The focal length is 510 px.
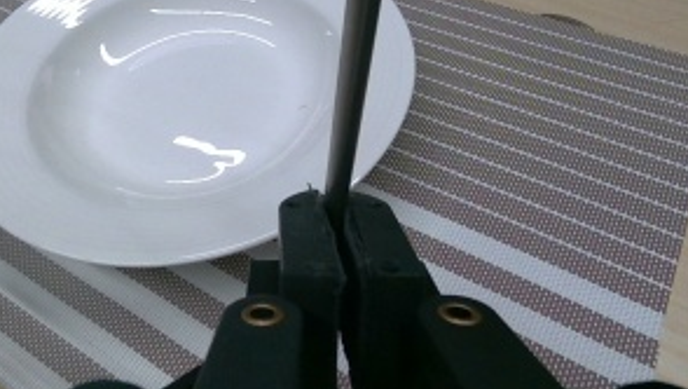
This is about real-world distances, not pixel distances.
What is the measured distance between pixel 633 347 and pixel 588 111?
11.7 cm

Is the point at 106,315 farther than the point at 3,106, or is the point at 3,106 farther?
the point at 3,106

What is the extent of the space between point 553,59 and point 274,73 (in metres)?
0.147

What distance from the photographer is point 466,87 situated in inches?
10.59

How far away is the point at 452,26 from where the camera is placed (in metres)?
0.296

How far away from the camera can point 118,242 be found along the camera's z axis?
0.581 feet

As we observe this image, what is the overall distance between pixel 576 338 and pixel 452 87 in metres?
0.133

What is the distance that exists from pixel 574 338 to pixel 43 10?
0.292 m

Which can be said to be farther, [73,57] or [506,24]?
[506,24]

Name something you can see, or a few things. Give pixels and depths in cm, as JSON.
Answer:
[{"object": "white plate", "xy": [176, 94], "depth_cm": 25.5}]

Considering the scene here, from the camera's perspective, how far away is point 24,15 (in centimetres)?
24.9

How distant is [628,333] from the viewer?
0.652 feet

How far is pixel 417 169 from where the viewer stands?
9.41 inches

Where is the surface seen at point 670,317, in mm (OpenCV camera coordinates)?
(120, 46, 203)

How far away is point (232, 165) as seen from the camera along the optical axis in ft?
0.751

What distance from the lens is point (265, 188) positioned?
199 millimetres

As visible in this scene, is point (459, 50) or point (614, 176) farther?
point (459, 50)

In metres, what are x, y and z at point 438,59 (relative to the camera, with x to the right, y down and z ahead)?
(0.050, -0.072, 0.281)
